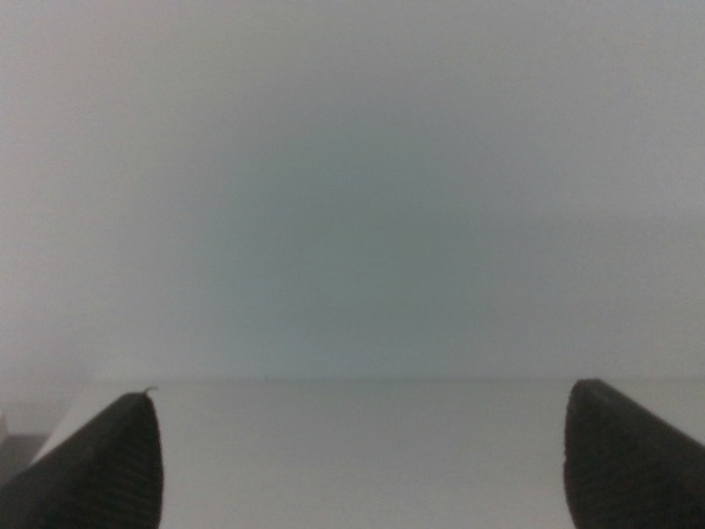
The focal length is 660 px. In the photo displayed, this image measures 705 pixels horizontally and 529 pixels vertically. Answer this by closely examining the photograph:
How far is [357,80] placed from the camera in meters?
0.580

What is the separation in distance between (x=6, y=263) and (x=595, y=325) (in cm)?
56.3

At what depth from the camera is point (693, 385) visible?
65.0cm

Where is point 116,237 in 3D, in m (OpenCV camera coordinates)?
(-0.217, -0.025, 0.613)

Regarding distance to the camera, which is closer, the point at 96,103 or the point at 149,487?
the point at 149,487

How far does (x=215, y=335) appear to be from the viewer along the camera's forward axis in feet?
2.116

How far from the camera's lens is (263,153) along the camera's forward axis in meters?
0.595

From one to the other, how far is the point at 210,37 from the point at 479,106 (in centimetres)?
24.0

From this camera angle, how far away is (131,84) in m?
0.576

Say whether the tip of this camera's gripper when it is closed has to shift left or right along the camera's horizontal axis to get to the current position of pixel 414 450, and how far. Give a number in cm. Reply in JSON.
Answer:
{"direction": "right", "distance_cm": 4.8}

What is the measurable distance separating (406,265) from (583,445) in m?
0.521

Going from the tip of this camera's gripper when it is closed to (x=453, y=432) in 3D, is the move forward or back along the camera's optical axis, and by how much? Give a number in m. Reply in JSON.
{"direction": "forward", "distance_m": 0.447}

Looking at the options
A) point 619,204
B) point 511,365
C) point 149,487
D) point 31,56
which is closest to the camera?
point 149,487

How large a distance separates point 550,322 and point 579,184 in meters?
0.137

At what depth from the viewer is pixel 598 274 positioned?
2.094ft

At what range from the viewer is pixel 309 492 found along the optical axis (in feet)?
1.584

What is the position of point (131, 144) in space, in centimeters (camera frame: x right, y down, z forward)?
(-19.6, -10.6, 58.9)

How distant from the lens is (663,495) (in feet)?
0.284

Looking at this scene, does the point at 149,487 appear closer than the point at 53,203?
Yes

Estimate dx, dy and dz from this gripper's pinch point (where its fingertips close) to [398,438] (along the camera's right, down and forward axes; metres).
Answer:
(0.036, 0.116, 0.436)

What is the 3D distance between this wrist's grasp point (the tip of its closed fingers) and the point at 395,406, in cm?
49.9

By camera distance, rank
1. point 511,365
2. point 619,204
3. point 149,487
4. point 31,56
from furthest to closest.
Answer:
point 511,365 → point 619,204 → point 31,56 → point 149,487

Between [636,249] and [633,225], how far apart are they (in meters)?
0.023

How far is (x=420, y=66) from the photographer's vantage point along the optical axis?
57.8 cm

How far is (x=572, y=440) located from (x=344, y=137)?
50.1 centimetres

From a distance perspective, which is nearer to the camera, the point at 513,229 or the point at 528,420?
the point at 528,420

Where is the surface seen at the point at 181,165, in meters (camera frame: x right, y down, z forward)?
(-0.153, -0.089, 0.596)
